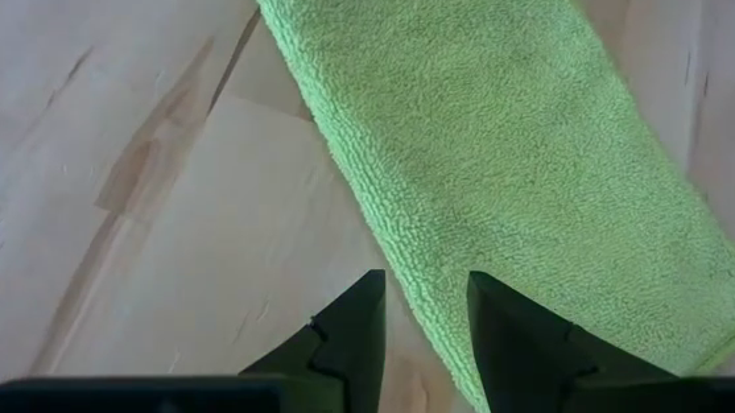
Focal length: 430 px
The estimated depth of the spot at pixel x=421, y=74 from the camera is 7.5in.
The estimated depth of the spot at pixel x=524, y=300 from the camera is 3.3in.
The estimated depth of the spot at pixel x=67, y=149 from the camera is 6.7in.
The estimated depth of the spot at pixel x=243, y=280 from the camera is 6.4in.
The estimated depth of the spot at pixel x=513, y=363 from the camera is 2.9in.
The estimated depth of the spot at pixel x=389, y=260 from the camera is 6.7in.
